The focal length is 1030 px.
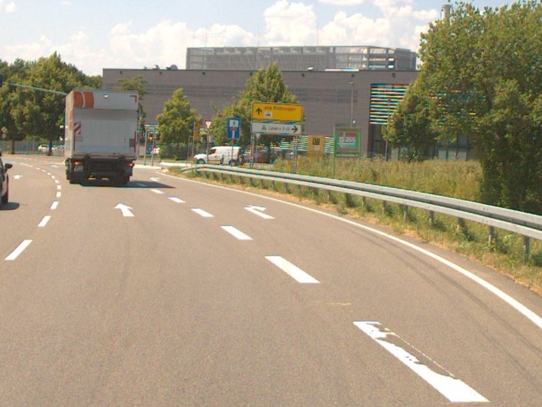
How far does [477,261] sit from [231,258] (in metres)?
3.64

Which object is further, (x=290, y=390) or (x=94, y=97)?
(x=94, y=97)

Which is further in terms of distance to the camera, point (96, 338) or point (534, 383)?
point (96, 338)

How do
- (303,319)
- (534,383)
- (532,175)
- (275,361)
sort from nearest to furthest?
(534,383) → (275,361) → (303,319) → (532,175)

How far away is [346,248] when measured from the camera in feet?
55.8

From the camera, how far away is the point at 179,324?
930 cm

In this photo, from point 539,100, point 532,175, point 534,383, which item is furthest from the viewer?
point 532,175

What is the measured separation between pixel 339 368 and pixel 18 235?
1130 cm

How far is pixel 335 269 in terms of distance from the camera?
45.6 ft

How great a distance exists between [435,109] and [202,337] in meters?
31.4

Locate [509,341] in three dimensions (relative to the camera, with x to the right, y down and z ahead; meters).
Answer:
(2.02, 1.10, 8.81)

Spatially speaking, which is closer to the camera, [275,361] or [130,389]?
[130,389]

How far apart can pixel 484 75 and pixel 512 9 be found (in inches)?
185

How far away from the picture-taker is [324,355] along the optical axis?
802 cm

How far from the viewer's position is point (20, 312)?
9669 mm

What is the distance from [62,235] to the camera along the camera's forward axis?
18.1 m

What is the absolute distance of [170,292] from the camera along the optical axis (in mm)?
11329

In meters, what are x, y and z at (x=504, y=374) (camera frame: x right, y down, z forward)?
(1.67, 1.16, 7.46)

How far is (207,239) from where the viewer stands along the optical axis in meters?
18.2

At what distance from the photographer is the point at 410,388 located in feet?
22.7

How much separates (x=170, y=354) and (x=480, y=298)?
4623 mm

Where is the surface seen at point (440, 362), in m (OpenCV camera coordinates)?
(1.27, 1.13, 7.81)

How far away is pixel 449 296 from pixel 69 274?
4.56 metres
